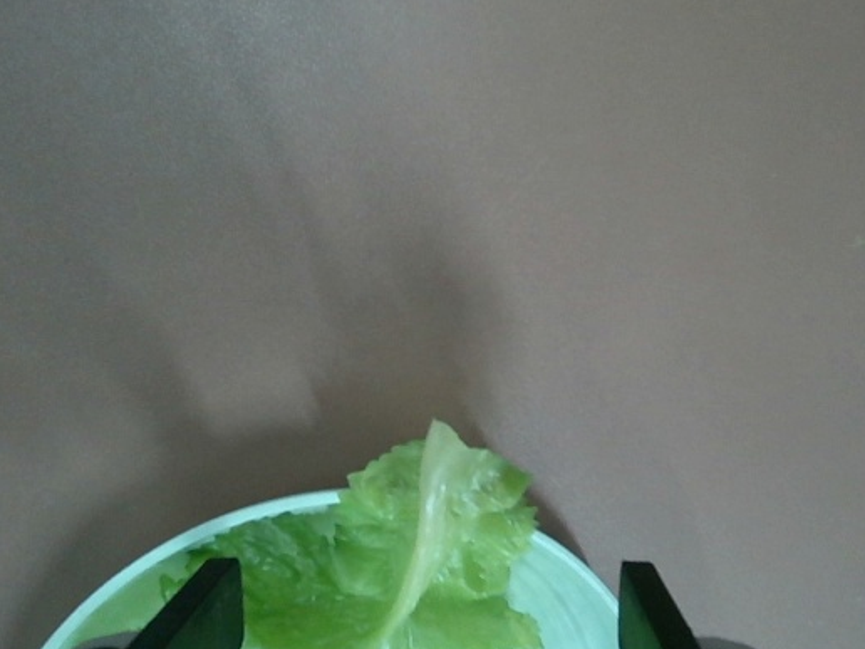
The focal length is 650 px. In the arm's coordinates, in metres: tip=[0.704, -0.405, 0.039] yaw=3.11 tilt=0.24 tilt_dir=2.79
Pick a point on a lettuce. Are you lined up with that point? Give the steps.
Lettuce: at (384, 616)
Spot straight below the gripper: (424, 579)
Error right in the image ≈ -0.011 m
Error up in the image ≈ -0.014 m
Image right, in the arm's axes = (cos(yaw), sin(yaw)) = (cos(3.11), sin(3.11)) = (-1.000, 0.032)
Image up, in the arm's axes = (-sin(yaw), cos(yaw)) = (-0.032, -1.000)
Move = error right * image right + error up * image up = -0.011 * (-1.000, 0.032) + (-0.014) * (-0.032, -1.000) = (0.011, 0.014) m
New position = tip + move = (0.704, -0.405) + (0.011, 0.014) = (0.715, -0.391) m
Distance to move = sqrt(0.011^2 + 0.014^2) = 0.018 m
Lined up (within 0.02 m)? 0.018 < 0.02, so yes
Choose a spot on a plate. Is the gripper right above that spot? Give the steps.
Plate: at (587, 616)
Spot straight below the gripper: (424, 579)
Error right in the image ≈ 0.055 m
Error up in the image ≈ -0.030 m
Image right, in the arm's axes = (cos(yaw), sin(yaw)) = (cos(3.11), sin(3.11)) = (-1.000, 0.032)
Image up, in the arm's axes = (-sin(yaw), cos(yaw)) = (-0.032, -1.000)
Move = error right * image right + error up * image up = 0.055 * (-1.000, 0.032) + (-0.030) * (-0.032, -1.000) = (-0.054, 0.032) m
New position = tip + move = (0.704, -0.405) + (-0.054, 0.032) = (0.650, -0.373) m
Distance to move = sqrt((-0.054)^2 + 0.032^2) = 0.063 m
Lined up (within 0.02 m)? 0.063 >= 0.02, so no
